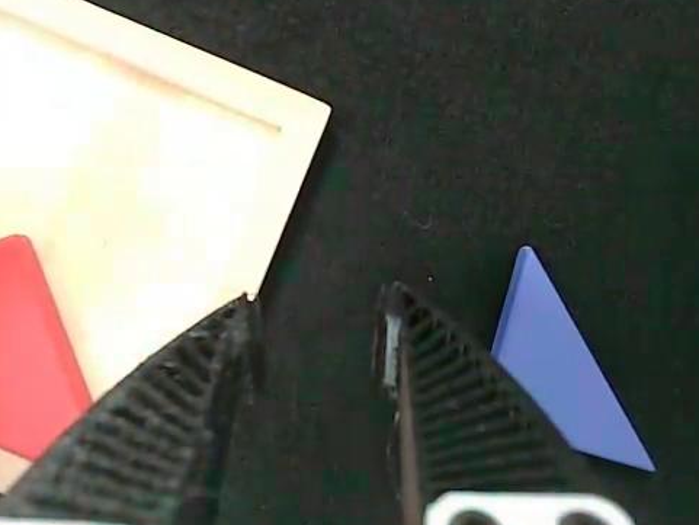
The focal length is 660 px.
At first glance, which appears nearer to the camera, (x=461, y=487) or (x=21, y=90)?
(x=461, y=487)

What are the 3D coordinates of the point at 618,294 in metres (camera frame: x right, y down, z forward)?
(0.074, 0.009, 0.188)

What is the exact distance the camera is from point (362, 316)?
179 millimetres

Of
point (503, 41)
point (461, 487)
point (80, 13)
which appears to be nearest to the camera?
point (461, 487)

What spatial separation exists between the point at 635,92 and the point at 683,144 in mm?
20

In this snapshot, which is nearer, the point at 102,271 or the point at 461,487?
the point at 461,487

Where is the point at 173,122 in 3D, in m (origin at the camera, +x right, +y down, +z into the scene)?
(-0.046, -0.037, 0.170)

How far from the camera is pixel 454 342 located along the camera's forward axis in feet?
0.40

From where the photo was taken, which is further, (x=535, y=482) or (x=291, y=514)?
(x=291, y=514)

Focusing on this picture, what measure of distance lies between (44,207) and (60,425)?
2.15 inches

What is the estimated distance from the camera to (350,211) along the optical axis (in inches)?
7.03

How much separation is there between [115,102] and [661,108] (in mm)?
151

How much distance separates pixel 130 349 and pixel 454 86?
0.11 meters

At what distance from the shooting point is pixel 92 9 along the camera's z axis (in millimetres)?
162

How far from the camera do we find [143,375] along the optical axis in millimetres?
112

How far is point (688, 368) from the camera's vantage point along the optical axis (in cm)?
19.1

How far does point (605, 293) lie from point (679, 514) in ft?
0.21

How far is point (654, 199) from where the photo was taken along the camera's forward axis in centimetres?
19.0

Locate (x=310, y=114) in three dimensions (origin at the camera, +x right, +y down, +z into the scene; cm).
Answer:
(-1.0, -3.9, 17.0)

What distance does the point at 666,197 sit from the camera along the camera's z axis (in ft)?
0.63

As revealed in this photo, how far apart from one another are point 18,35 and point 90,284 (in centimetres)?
6.7

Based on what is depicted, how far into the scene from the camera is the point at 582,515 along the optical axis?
82 millimetres

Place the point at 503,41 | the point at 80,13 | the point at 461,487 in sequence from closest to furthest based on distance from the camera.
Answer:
the point at 461,487 < the point at 80,13 < the point at 503,41
